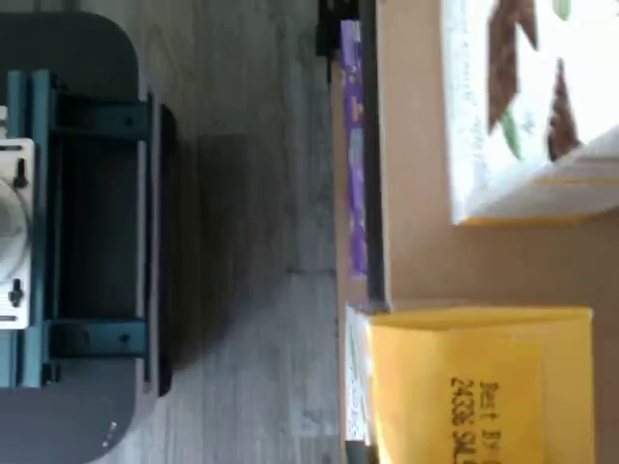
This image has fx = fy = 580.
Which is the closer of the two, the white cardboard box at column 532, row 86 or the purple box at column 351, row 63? the white cardboard box
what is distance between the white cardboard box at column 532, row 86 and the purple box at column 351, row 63 about 620 millimeters
